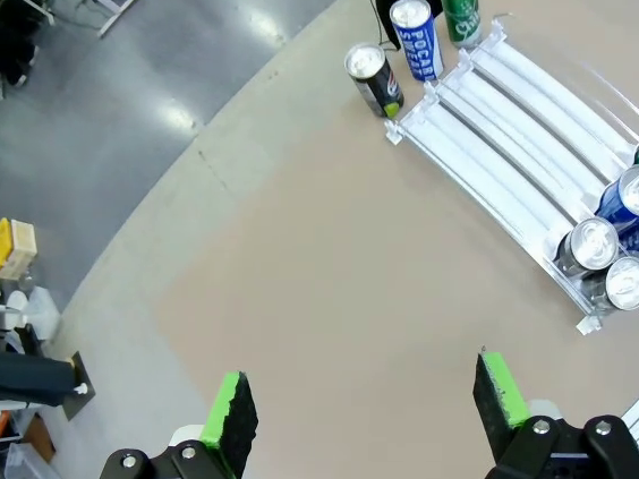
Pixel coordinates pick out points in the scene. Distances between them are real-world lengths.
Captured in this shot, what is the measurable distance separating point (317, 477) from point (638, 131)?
668 millimetres

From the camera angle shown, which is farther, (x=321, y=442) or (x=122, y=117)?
(x=122, y=117)

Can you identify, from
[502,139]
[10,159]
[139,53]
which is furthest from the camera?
[10,159]

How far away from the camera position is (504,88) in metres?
0.510

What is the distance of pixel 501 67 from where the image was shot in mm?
516

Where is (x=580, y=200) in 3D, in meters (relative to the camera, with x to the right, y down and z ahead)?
(0.332, -0.051, 0.448)

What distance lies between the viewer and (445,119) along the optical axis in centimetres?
53.4

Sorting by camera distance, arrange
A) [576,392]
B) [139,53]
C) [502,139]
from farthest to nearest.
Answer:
1. [139,53]
2. [502,139]
3. [576,392]

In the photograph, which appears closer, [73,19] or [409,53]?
[409,53]

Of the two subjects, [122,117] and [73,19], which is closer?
[122,117]

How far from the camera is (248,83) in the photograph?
6.134 ft

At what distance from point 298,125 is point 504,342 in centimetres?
143.1

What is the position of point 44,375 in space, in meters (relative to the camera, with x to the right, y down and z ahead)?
(-1.341, 0.649, 1.603)

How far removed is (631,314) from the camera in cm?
40.4

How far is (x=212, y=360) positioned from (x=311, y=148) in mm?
363

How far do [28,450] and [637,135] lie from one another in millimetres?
3017

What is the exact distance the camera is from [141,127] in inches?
82.95

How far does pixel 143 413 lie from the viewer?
172.3 cm

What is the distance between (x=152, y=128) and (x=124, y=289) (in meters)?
0.874

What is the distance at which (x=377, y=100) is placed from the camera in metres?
0.526

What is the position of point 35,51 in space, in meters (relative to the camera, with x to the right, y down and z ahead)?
(-2.874, -1.905, 3.124)

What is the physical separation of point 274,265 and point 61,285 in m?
2.167

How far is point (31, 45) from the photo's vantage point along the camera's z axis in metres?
2.983
